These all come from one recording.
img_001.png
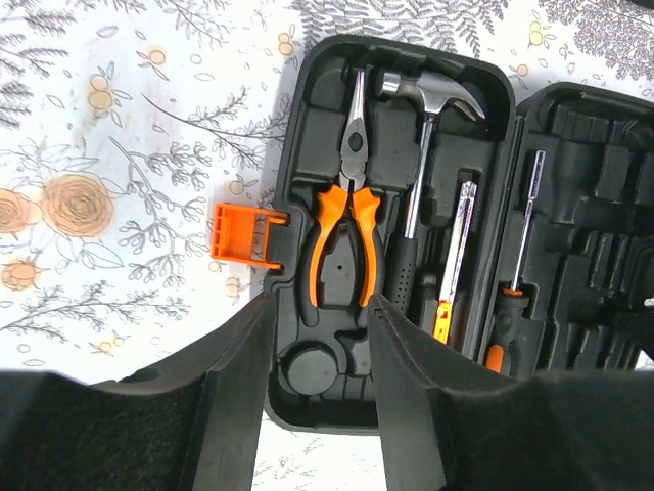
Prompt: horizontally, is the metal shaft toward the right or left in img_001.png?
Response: right

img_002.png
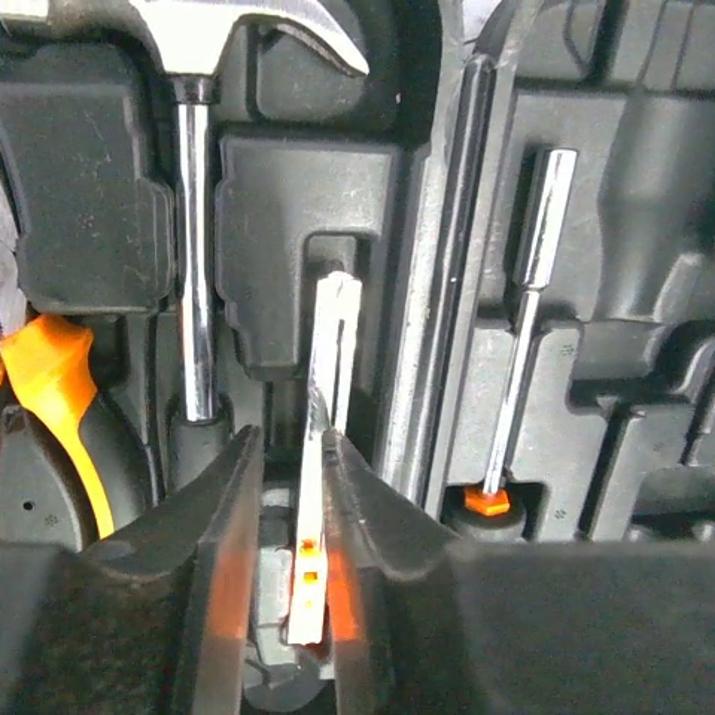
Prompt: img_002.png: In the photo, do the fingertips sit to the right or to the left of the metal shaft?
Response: right

